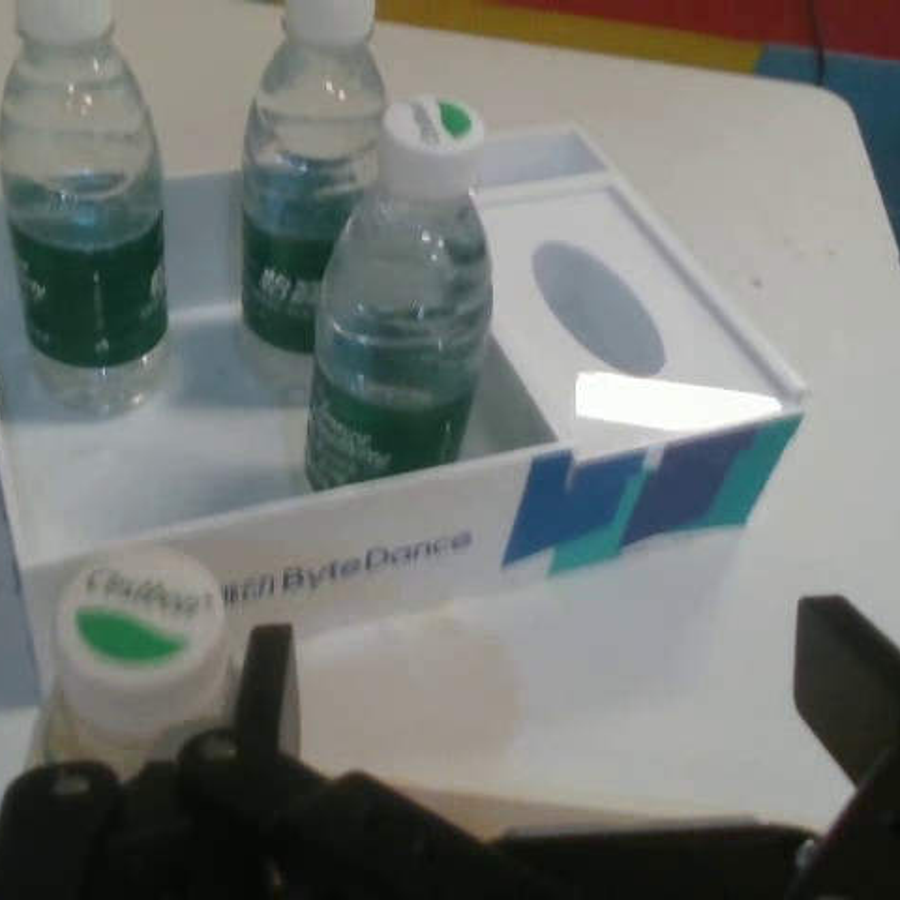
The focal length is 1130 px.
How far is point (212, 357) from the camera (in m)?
0.53
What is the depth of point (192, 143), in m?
0.67
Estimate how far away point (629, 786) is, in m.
0.41
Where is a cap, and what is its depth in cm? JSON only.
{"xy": [432, 141], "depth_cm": 33.5}
